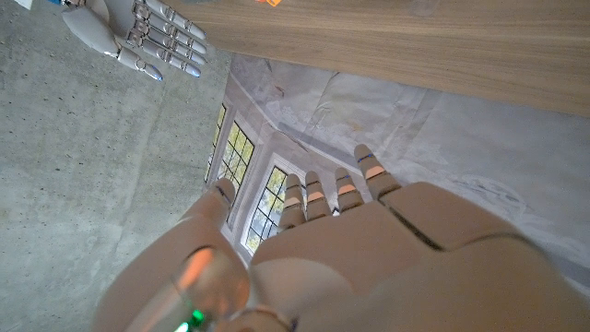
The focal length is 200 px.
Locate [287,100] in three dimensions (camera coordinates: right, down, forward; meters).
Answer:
(-0.010, -0.200, 0.633)

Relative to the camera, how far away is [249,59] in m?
0.788

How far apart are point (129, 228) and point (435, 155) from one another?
1024 mm

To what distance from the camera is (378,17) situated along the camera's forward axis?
30.4 cm

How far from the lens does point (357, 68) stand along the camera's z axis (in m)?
0.481

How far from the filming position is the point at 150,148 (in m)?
0.784

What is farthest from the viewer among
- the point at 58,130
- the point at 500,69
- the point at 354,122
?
the point at 58,130

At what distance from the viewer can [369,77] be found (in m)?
0.498

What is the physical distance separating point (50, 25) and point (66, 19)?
0.473 metres

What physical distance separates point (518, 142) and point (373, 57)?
0.274m

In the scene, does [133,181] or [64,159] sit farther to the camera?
[133,181]

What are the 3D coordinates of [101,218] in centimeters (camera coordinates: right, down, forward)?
(-67.8, 15.4, 73.9)

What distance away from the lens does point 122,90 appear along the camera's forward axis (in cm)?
68.7

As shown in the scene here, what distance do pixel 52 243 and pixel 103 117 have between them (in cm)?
40.9

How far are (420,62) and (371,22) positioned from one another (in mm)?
114

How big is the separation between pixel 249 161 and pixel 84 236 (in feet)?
2.055

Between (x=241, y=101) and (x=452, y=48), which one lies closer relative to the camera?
(x=452, y=48)

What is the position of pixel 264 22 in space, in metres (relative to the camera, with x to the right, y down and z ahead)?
(-0.061, -0.319, 0.479)

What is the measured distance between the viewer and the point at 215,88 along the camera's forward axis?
2.940ft

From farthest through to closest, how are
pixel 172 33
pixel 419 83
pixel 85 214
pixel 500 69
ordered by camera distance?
pixel 85 214, pixel 419 83, pixel 172 33, pixel 500 69

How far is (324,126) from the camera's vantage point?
0.545m

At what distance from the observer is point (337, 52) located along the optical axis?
0.451 metres

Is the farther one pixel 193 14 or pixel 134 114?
pixel 134 114
